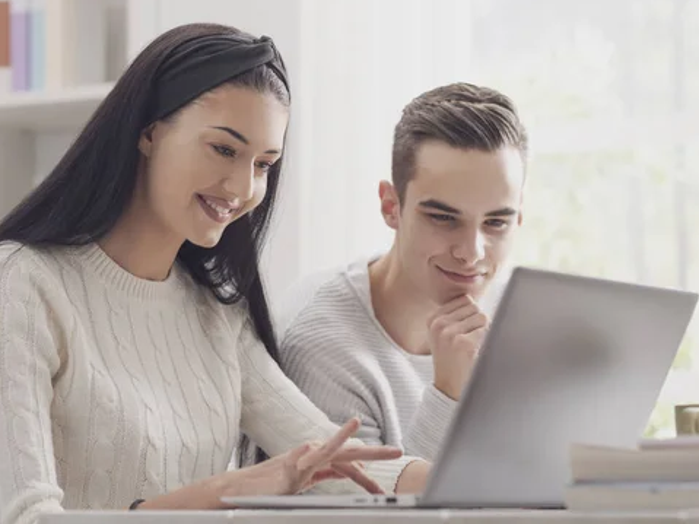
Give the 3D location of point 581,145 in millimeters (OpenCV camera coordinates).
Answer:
(521, -262, 3088)

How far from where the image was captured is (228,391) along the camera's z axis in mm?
1951

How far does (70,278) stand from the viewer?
1.79 m

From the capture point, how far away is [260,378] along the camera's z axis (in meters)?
2.00

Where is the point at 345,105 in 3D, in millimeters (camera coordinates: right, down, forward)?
(-9, -328, 2881)

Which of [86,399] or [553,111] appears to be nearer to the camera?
[86,399]

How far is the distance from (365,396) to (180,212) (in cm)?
46

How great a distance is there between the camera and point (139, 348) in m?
1.86

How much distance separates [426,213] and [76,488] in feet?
2.23

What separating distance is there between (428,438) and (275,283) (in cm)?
93

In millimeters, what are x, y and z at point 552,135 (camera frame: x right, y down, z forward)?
(459, -287, 3107)

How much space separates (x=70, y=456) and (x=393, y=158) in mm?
769

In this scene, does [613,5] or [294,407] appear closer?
[294,407]

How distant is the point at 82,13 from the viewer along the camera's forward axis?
3.01 meters

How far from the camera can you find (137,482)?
177 centimetres

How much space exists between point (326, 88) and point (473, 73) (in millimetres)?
432

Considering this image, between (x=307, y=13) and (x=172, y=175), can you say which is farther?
(x=307, y=13)

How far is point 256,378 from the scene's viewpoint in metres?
2.00

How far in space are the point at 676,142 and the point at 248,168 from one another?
4.81ft

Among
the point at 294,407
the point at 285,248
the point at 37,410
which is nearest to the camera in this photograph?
the point at 37,410

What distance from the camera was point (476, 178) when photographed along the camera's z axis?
205 centimetres

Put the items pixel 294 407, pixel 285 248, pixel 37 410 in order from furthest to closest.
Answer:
pixel 285 248, pixel 294 407, pixel 37 410

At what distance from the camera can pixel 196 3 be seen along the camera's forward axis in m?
2.87
